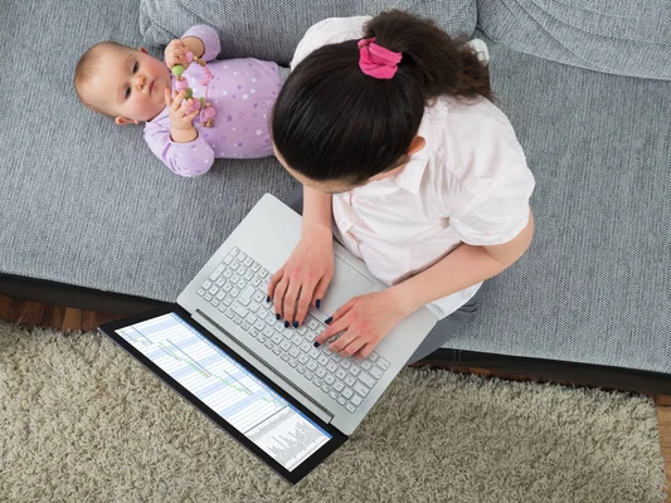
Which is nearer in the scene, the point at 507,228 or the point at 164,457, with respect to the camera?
the point at 507,228

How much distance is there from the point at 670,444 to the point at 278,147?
1402mm

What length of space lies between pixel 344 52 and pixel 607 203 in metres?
0.83

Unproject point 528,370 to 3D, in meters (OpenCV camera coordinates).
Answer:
(0.43, 0.27, 1.48)

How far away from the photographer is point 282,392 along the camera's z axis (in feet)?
3.68

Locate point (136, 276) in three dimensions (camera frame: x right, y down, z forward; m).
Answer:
(-0.41, 0.05, 1.34)

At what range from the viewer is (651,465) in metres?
1.64

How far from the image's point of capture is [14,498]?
1618 mm

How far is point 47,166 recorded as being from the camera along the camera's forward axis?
137 cm

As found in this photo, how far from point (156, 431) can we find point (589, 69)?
1329 millimetres

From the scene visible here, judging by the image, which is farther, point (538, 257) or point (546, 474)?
point (546, 474)

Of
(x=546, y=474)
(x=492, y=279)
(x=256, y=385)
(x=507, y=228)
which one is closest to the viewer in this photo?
(x=507, y=228)

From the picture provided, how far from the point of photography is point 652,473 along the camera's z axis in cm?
163

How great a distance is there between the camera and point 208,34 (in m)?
1.33

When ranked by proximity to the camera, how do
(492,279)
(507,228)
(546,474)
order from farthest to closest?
(546,474)
(492,279)
(507,228)

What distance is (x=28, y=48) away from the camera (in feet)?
4.64

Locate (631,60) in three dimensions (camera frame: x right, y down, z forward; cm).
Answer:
(61, -39, 137)

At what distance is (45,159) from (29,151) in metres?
0.04

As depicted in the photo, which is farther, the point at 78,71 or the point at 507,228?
the point at 78,71

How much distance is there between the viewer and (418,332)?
47.7 inches

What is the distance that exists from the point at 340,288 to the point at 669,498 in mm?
1059

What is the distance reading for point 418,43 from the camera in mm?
779

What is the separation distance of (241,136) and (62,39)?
0.46 m
